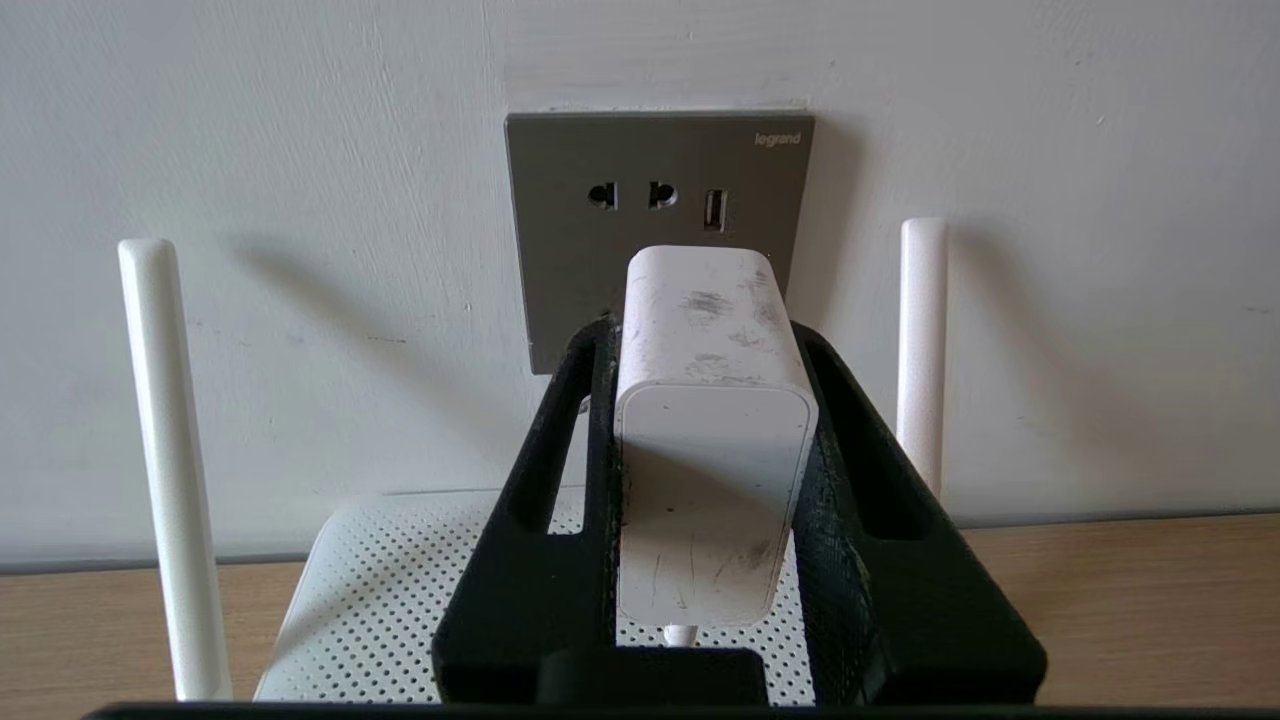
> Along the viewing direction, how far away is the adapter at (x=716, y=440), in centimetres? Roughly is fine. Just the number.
10
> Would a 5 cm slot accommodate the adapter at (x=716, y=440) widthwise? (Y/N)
Y
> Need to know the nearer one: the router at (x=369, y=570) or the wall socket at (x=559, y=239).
wall socket
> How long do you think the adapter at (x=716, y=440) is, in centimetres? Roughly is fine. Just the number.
7
